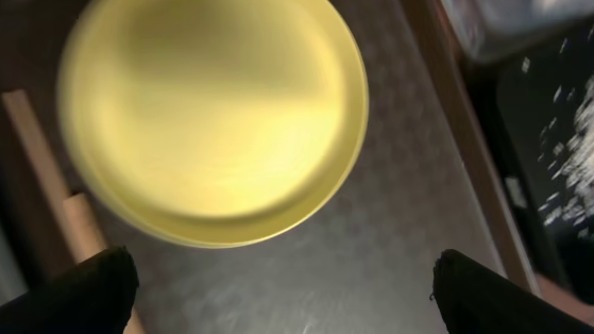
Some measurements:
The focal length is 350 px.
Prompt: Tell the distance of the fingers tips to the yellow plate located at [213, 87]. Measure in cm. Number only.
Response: 16.1

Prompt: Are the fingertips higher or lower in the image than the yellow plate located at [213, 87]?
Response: lower

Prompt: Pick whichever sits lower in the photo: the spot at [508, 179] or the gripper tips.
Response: the gripper tips

